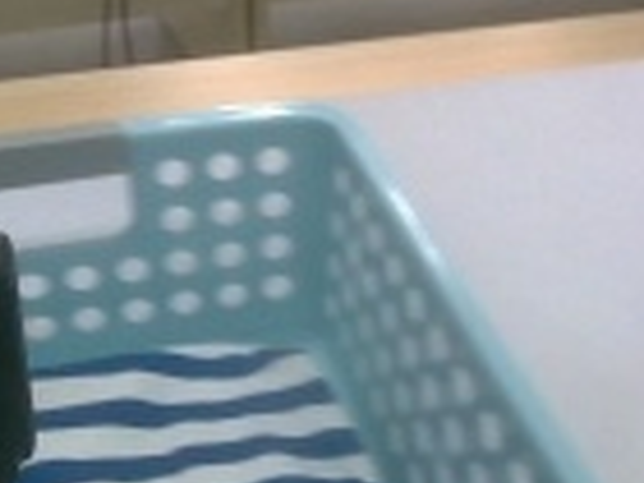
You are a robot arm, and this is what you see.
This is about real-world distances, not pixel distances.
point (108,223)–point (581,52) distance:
326 mm.
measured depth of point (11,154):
283 mm.
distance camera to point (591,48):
594 mm.
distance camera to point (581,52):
590 mm.
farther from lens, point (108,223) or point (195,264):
Point (108,223).
